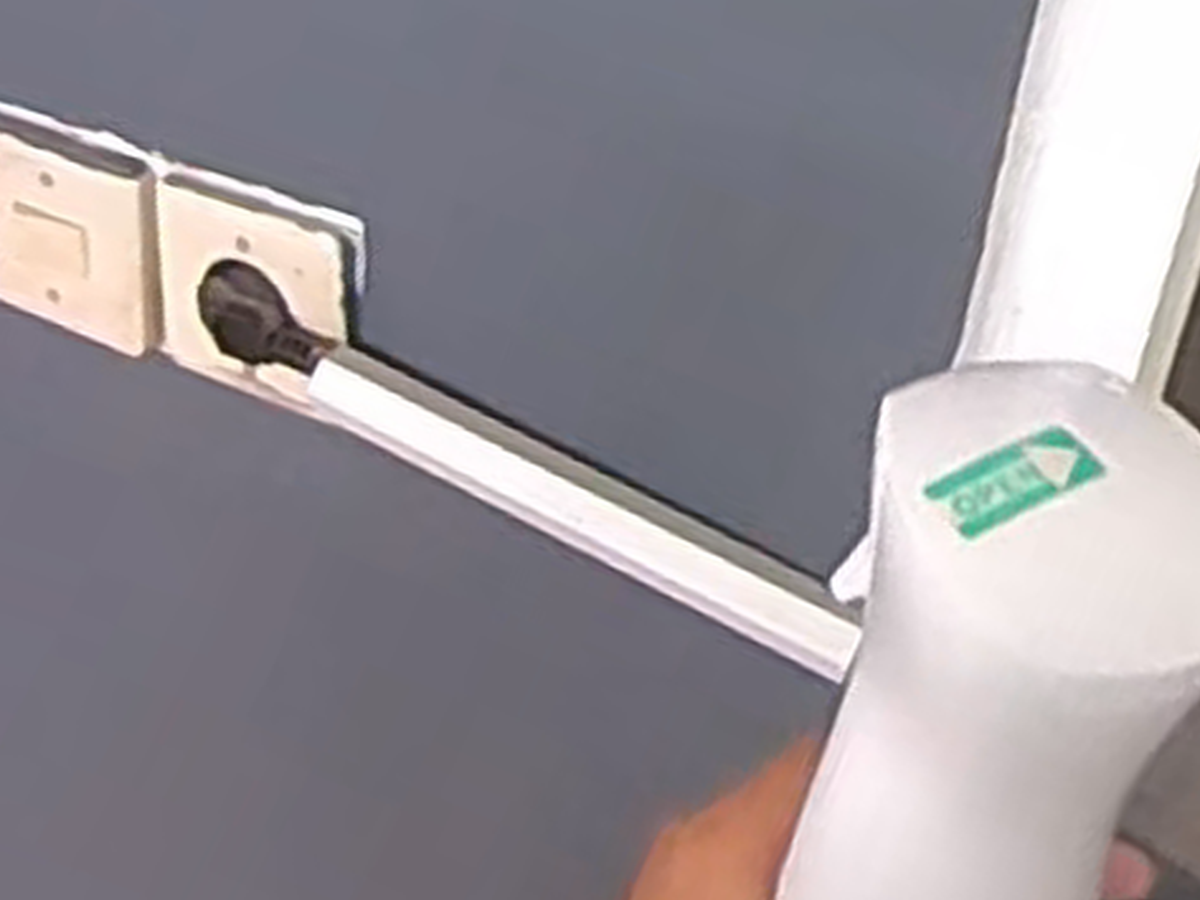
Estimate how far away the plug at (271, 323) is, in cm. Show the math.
Edge pixels: (206, 271), (312, 373)
True size: about 5.0 cm
Apparent size = sqrt((312 - 206)^2 + (373 - 271)^2) = 147 px
Focal length: about 1840 px
Distance = focal length * true size / apparent size = 1840 * 5.0 / 147 = 62.6 cm
